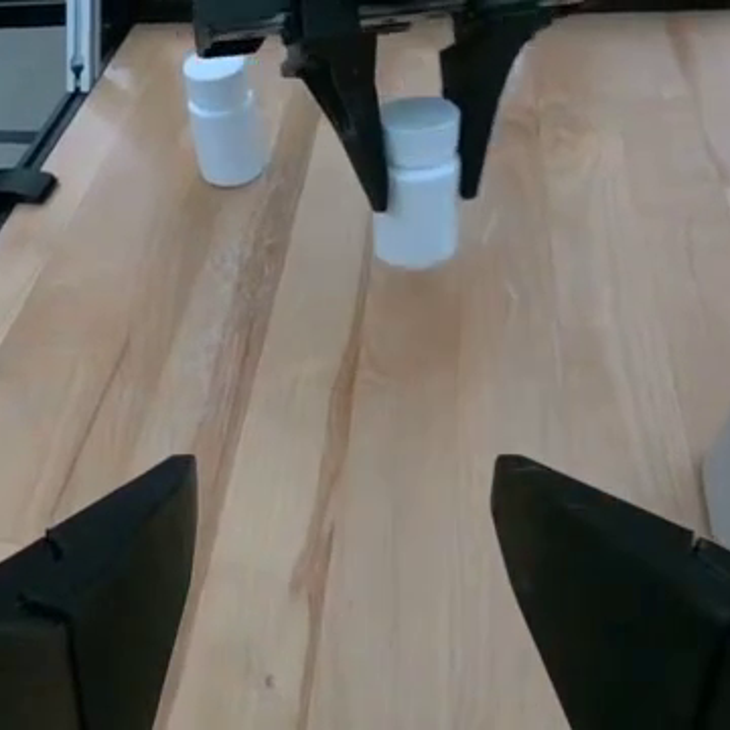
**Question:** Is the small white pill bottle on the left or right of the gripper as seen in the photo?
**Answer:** right

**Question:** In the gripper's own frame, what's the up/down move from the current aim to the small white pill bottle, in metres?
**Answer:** up: 0.030

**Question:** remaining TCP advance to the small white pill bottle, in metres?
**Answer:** 0.199

